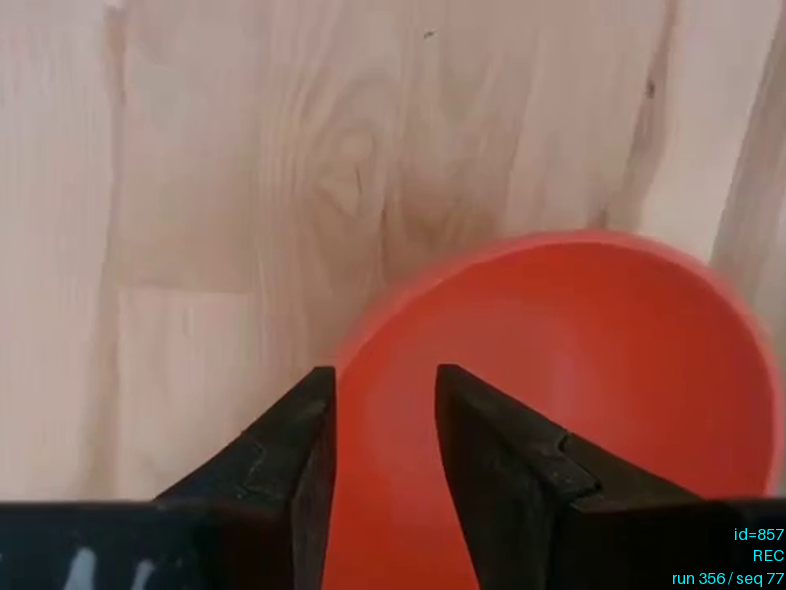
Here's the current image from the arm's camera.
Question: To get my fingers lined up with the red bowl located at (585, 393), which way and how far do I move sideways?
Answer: Estimate: 8.6 centimetres to the right.

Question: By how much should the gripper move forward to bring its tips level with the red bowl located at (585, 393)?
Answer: Roughly 8.8 centimetres ahead of the tips.

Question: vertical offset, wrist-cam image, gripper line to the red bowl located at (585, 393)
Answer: Offset is 5.1 centimetres down.

